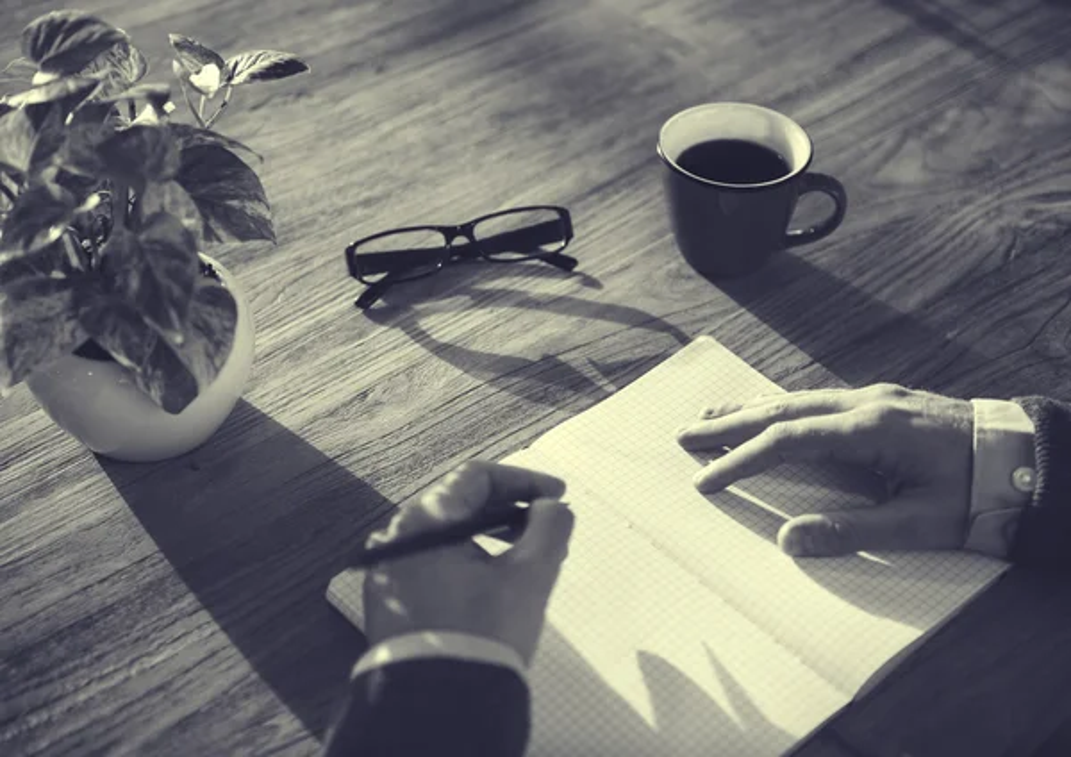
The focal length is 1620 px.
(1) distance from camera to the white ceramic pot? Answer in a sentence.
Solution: From the viewpoint of this photo, the white ceramic pot is 30.4 inches away.
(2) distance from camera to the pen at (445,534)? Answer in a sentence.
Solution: From the viewpoint of this photo, the pen at (445,534) is 28.9 inches away.
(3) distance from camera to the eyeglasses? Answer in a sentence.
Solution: From the viewpoint of this photo, the eyeglasses are 37.1 inches away.
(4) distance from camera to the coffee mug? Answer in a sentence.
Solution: From the viewpoint of this photo, the coffee mug is 34.5 inches away.
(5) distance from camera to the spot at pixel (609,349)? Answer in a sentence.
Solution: From the viewpoint of this photo, the spot at pixel (609,349) is 35.2 inches away.
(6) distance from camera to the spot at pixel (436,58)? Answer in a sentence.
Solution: From the viewpoint of this photo, the spot at pixel (436,58) is 43.4 inches away.
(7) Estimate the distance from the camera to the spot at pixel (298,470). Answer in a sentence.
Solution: The distance from the camera to the spot at pixel (298,470) is 32.6 inches.
